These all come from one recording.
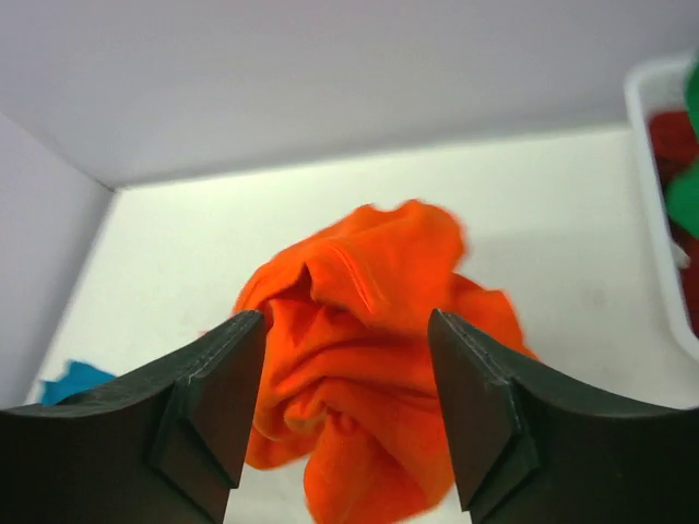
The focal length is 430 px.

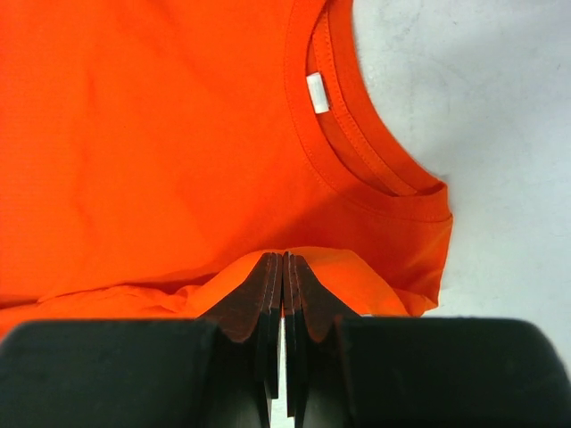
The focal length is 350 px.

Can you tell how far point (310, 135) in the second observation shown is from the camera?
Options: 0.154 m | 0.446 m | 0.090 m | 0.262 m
0.262 m
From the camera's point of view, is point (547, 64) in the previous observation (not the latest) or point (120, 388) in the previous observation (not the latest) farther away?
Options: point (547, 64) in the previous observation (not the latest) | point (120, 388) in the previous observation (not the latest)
point (547, 64) in the previous observation (not the latest)
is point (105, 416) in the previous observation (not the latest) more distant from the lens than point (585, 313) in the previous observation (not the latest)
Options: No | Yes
No
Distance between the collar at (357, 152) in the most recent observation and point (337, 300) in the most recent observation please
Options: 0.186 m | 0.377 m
0.186 m
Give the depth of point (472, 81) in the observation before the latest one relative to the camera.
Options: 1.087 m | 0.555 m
0.555 m
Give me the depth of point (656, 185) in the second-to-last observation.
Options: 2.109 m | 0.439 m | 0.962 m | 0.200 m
0.439 m
